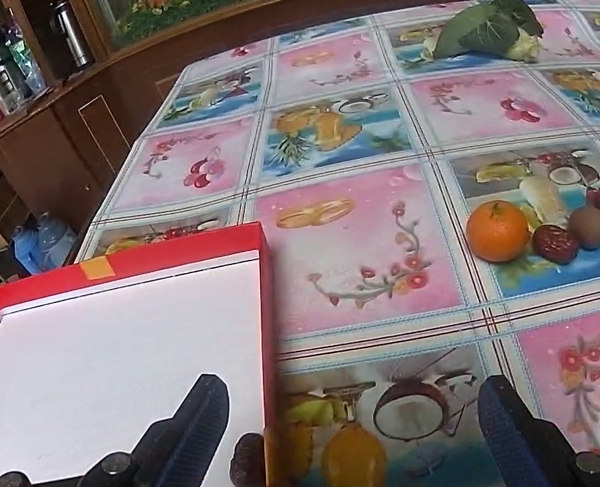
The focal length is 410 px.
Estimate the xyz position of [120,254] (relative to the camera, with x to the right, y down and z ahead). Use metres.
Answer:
(-0.121, 0.006, 0.258)

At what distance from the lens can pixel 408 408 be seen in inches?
6.76

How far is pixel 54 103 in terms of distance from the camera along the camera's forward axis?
46.42 inches

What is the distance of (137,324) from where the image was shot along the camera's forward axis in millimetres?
244

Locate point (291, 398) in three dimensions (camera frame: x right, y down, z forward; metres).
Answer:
(-0.005, 0.076, 0.193)

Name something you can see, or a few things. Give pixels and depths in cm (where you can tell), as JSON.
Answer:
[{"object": "wrinkled dark date", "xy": [246, 460], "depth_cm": 15.7}, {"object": "shrivelled red date", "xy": [555, 244], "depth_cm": 19.3}, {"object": "red-rimmed tray", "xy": [262, 325]}, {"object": "smooth orange", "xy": [496, 230], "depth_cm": 19.9}, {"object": "green leafy vegetable", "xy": [481, 27], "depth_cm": 38.8}, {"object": "glossy tablecloth", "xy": [358, 259], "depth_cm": 24.5}]

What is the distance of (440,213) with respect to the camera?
25.2 centimetres

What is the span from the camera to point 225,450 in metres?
0.18

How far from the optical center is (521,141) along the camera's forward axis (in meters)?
0.28

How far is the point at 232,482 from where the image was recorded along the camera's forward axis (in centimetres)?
16.0

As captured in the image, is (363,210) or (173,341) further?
(363,210)

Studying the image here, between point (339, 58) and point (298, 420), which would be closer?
point (298, 420)

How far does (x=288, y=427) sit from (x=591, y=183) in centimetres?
25.3

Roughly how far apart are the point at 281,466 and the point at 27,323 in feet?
0.79

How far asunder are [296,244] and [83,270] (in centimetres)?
15.4

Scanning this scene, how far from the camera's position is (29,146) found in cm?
126.5

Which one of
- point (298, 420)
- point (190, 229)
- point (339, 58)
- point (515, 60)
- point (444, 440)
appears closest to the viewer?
point (444, 440)

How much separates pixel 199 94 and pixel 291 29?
31.64 inches
